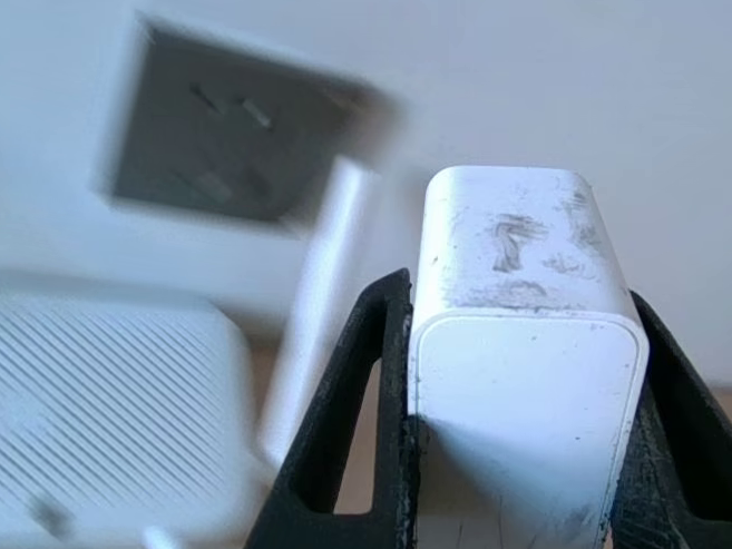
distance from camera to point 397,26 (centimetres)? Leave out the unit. 29.1
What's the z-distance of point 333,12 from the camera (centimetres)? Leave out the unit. 28.3
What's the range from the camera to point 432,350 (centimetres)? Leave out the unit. 9.3
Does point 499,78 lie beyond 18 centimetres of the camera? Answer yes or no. yes
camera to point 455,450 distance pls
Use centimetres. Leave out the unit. 10.0
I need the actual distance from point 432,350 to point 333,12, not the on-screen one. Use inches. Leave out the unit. 8.6
